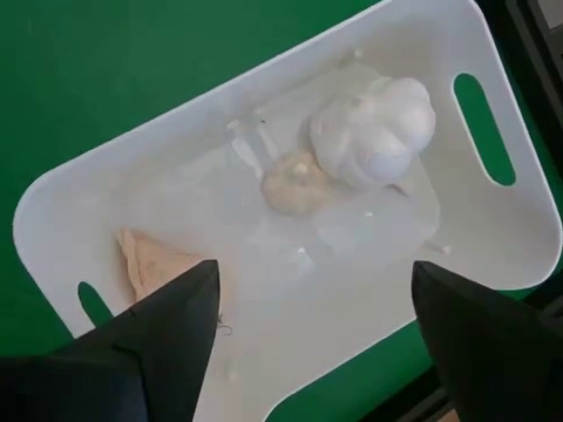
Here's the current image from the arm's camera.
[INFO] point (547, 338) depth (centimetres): 7
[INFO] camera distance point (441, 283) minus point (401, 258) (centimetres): -15
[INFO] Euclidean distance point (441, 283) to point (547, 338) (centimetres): 3
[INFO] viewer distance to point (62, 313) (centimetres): 13
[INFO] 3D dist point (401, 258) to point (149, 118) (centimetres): 17
